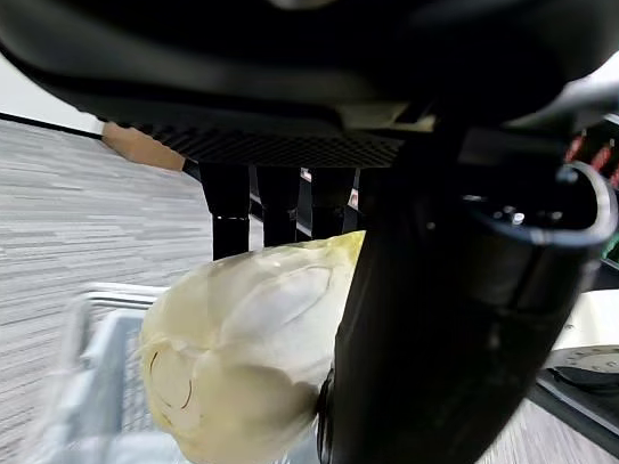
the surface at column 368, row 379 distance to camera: 62 mm
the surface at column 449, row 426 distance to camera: 59 mm
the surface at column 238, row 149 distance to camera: 78 mm
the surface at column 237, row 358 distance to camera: 92 mm
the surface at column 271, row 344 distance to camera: 95 mm
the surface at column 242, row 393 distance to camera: 91 mm
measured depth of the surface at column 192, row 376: 95 mm
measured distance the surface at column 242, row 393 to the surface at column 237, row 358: 10 mm
